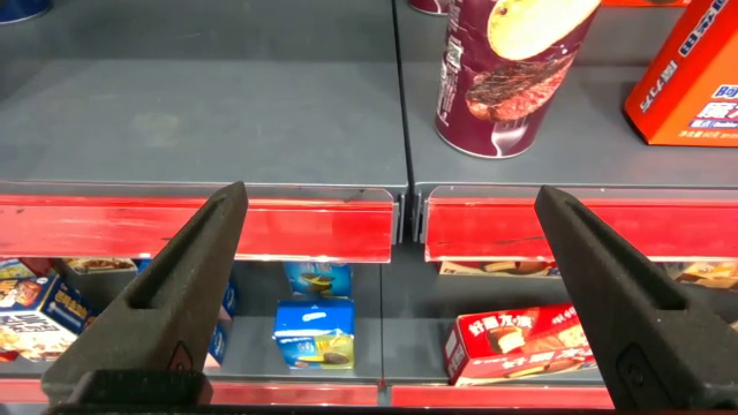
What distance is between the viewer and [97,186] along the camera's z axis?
22.2 cm

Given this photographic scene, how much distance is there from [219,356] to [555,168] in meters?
0.503

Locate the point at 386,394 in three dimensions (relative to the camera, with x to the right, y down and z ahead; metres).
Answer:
(0.029, 0.273, 0.543)

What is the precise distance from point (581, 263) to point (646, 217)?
0.506ft

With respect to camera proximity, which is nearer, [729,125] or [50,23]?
[729,125]

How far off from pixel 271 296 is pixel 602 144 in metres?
0.504

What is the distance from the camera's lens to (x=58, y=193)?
0.224 metres

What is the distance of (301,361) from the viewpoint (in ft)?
1.644

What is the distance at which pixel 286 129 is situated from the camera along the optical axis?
250 mm

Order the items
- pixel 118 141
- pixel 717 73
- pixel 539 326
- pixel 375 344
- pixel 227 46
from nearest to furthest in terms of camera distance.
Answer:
pixel 717 73 → pixel 118 141 → pixel 227 46 → pixel 539 326 → pixel 375 344

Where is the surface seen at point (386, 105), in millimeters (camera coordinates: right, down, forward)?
(14, -71, 266)

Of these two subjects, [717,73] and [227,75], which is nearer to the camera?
[717,73]

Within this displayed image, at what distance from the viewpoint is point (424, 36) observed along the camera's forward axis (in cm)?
32.6

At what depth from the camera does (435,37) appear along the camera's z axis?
0.324 meters

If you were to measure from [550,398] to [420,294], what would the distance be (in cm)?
22.8

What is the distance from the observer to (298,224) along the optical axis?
21.9 cm

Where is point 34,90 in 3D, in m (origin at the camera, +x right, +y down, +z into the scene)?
(-0.247, -0.086, 0.279)

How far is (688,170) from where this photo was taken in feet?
0.728

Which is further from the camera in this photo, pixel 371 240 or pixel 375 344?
pixel 375 344

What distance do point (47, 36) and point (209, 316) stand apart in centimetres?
37.9

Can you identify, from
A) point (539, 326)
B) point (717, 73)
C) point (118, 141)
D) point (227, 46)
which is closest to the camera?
point (717, 73)

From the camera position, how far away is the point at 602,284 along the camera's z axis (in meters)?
0.089

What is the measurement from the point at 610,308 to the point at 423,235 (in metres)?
0.138
